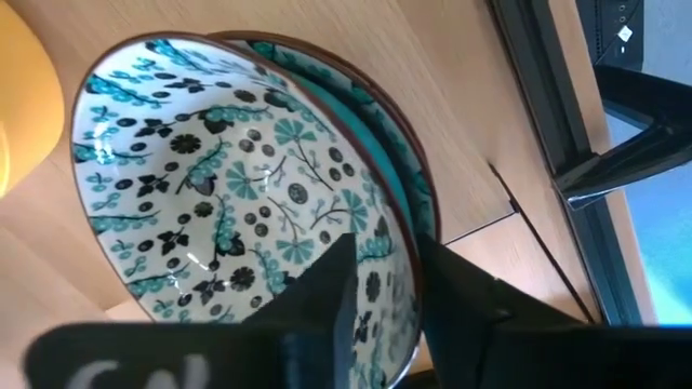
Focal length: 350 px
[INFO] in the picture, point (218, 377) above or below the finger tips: Below.
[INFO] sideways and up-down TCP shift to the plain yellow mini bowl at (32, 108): Left by 0.15 m, then up by 0.04 m.
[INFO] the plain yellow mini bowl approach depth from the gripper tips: 0.07 m.
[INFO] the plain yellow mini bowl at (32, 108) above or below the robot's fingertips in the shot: Above.
